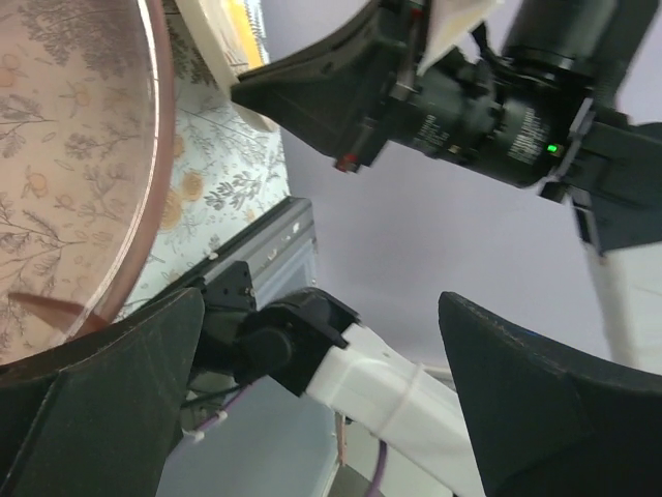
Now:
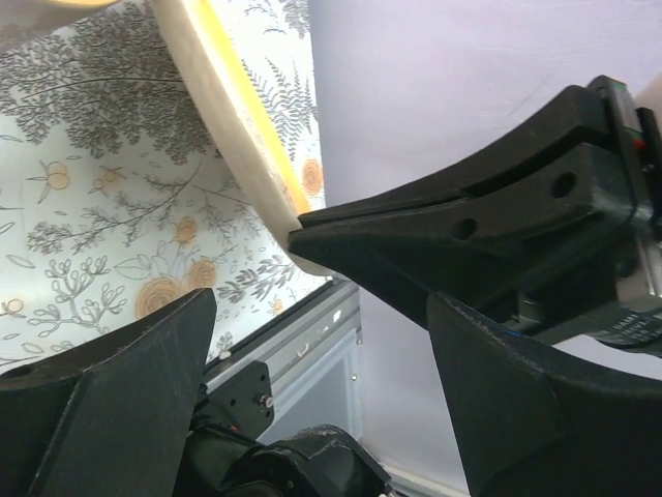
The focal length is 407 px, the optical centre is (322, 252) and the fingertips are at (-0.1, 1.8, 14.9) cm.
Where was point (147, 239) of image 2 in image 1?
[149, 151]
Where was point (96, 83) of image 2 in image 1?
[98, 14]
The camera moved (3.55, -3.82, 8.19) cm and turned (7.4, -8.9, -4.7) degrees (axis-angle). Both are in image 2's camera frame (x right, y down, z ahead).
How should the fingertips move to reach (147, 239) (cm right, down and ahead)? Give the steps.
Match in image 1: (149, 151)
Lens distortion: small
Corrected for the turn = (149, 151) rotated by (-7.4, 8.9, 4.7) degrees = (229, 199)
Disparity in x = 229 − 147 = 82 px
Pixels from centre = 229 − 322 = -93 px
Depth = (focal length × move right − pixels from centre × move ahead) / disparity = (407 × 3.55 − (-93) × 8.19) / 82 = (1444.85 − (-761.67)) / 82 = 2206.52 / 82 = 26.9 cm
Right of the camera = (x − centre x) × depth / focal length = (147 − 322) × 26.9 / 407 = -11.6 cm
Down from the camera = (y − centre y) × depth / focal length = (239 − 252) × 26.9 / 407 = -0.9 cm
From the fingertips = (right, down, depth) − fingertips = (-11.6, -0.9, 26.9) − (-0.1, 1.8, 14.9) = (-11.5, -2.7, 12.0) cm
Between the fingers? no
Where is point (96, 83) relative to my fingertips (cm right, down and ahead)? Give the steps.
Match in image 1: (98, 14)
Lens distortion: small
Corrected for the turn = (98, 14) rotated by (-7.4, 8.9, 4.7) degrees = (201, 79)
Disparity in x = 201 − 96 = 105 px
Pixels from centre = 201 − 322 = -121 px
Depth = (focal length × move right − pixels from centre × move ahead) / disparity = (407 × 3.55 − (-121) × 8.19) / 105 = (1444.85 − (-990.99)) / 105 = 2435.84 / 105 = 23.2 cm
Right of the camera ≈ -13.1 cm
Down from the camera ≈ -9.7 cm
From the fingertips = (right, down, depth) − fingertips = (-13.1, -9.7, 23.2) − (-0.1, 1.8, 14.9) = (-13.0, -11.5, 8.3) cm
Between the fingers? no
